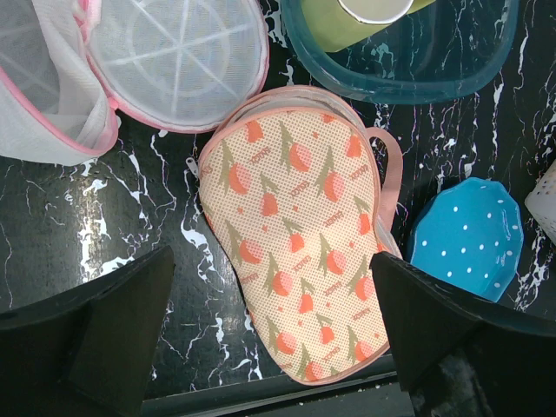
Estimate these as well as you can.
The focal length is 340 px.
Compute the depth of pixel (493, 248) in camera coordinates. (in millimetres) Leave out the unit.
480
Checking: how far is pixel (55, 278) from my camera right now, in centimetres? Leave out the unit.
30.9
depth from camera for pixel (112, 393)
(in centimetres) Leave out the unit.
9.3
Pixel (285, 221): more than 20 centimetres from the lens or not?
yes
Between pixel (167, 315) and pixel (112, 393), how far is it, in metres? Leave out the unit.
0.272
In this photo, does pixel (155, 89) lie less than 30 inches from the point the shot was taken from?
yes
